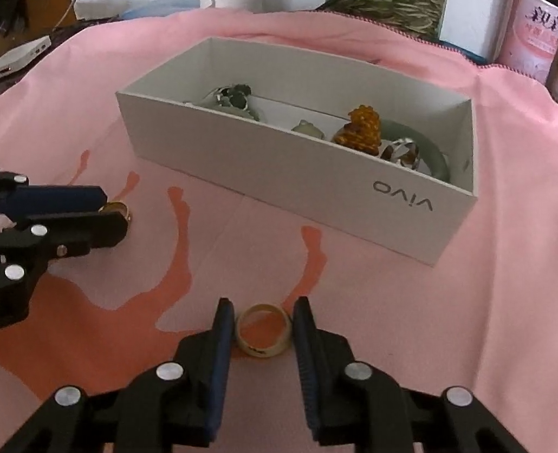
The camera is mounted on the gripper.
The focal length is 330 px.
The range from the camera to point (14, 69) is 0.346 m.
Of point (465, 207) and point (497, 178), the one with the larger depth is point (497, 178).
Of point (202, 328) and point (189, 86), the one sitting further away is point (189, 86).
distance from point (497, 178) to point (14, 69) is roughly 0.608 m
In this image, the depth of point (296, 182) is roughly 0.148 m.
